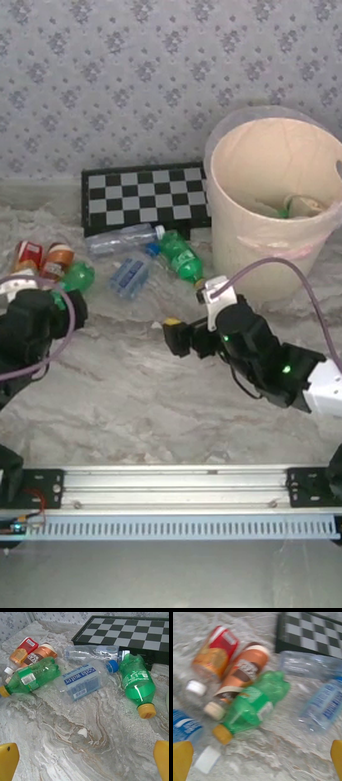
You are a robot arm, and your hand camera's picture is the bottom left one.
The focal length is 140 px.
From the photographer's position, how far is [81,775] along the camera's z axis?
23.6 cm

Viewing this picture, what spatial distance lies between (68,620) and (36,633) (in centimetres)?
16.1

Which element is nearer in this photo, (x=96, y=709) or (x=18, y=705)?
(x=96, y=709)

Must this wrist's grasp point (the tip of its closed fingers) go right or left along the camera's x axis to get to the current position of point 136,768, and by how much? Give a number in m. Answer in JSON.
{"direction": "right", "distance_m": 0.086}

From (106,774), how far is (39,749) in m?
0.138

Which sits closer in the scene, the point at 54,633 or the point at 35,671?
the point at 35,671

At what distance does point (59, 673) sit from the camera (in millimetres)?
385

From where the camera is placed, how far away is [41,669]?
1.152ft

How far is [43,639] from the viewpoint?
553 millimetres

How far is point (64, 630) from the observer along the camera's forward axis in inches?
22.88

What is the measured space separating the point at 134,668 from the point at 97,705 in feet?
0.380

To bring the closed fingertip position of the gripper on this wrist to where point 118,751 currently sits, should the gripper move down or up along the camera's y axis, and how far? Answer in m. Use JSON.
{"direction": "down", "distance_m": 0.066}

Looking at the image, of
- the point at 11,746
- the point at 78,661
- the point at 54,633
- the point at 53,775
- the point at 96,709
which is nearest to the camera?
the point at 11,746

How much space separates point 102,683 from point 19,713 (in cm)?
21.7

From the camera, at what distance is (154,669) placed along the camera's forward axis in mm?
364

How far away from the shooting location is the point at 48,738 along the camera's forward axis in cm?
28.7

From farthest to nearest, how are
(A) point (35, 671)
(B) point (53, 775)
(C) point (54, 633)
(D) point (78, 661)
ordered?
(C) point (54, 633) → (D) point (78, 661) → (A) point (35, 671) → (B) point (53, 775)

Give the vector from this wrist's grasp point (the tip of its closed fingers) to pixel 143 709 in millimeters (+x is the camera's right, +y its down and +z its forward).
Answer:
(108, -11, 158)

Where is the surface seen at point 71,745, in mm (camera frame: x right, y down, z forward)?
(-27, 97, 271)

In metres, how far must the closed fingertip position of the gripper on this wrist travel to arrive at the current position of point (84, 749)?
0.182

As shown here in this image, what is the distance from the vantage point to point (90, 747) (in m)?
0.264

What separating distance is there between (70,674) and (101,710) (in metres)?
0.109

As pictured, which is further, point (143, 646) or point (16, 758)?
point (143, 646)

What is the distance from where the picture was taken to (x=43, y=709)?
335 millimetres

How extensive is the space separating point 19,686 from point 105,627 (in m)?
0.333

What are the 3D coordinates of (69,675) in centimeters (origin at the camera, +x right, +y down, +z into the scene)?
(-3.3, -4.8, 31.3)

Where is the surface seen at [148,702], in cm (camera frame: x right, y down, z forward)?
(11.8, 1.2, 25.2)
